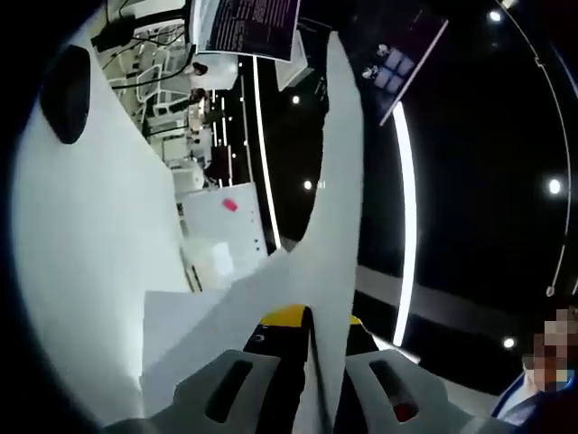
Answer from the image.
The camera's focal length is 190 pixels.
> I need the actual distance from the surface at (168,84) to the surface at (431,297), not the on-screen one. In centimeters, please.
Straight line: 384.6 cm.
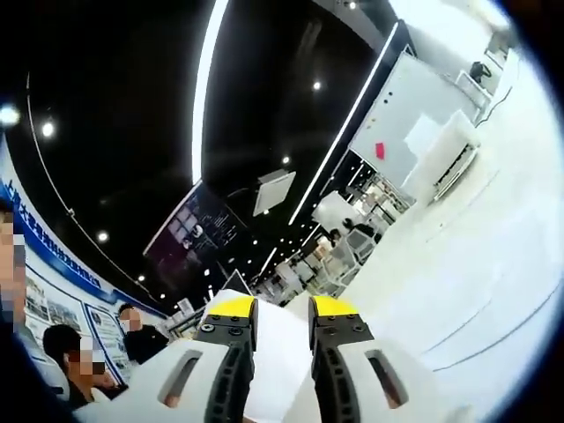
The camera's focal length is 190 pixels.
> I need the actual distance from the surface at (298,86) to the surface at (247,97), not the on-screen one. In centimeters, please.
Straight line: 92.8 cm.
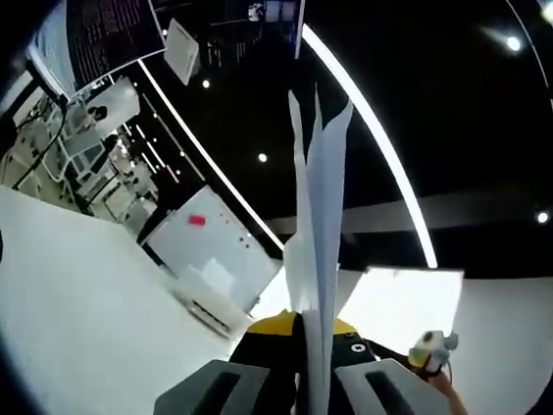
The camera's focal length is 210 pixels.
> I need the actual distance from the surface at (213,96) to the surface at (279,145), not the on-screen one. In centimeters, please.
Straight line: 154.3 cm.
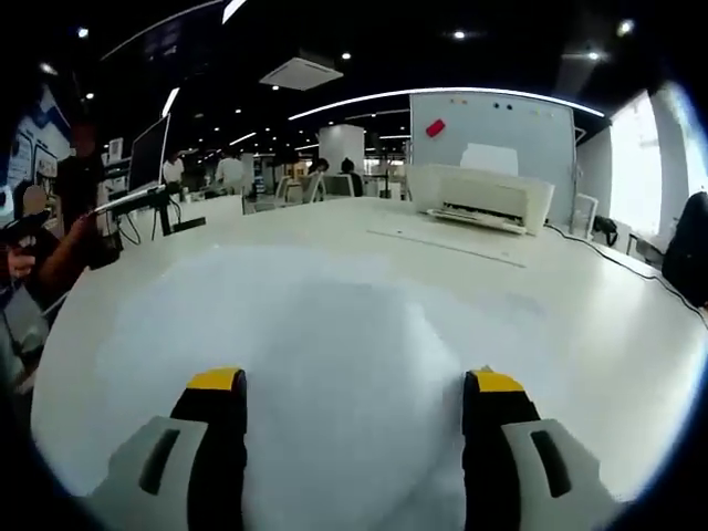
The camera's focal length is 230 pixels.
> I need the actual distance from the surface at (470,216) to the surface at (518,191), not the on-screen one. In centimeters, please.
Straight line: 15.5 cm.
